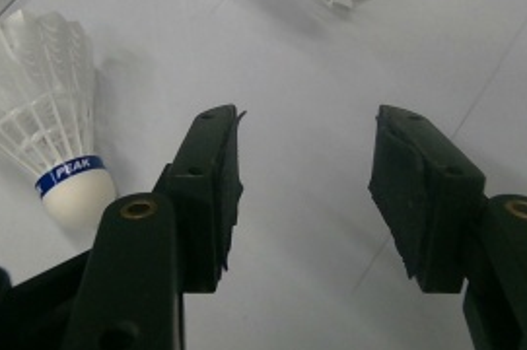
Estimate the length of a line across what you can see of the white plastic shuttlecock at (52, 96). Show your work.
Physical span ~ 4.9 cm
Edges: (0, 149), (90, 60)
Apparent span = sqrt((90 - 0)**2 + (149 - 60)**2) = 127 px
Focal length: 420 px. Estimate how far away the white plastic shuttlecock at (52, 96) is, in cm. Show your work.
Depth = focal length * physical span / apparent span = 420 * 4.9 / 127 = 16.2 cm
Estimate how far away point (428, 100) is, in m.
0.155
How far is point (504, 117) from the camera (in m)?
0.145
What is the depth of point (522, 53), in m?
0.153
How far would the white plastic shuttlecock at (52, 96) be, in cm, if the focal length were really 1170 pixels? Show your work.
Depth = focal length * physical span / apparent span = 1170 * 4.9 / 127 = 45.1 cm
